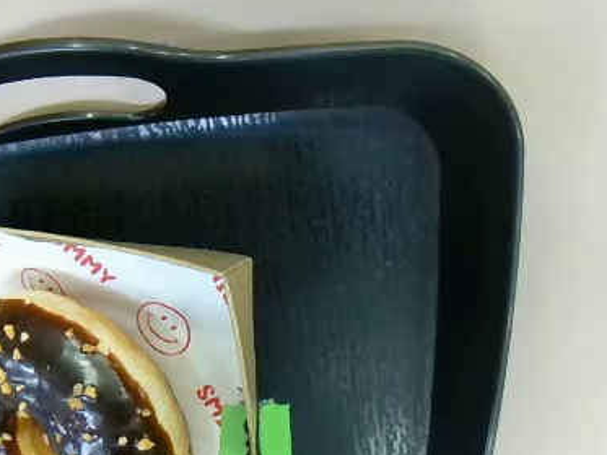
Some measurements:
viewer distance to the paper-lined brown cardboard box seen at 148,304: 0.15 m
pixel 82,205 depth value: 0.19 m
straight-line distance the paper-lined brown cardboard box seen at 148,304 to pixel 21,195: 0.08 m
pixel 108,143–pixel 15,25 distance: 0.05 m
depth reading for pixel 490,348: 0.18 m
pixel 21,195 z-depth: 0.19 m
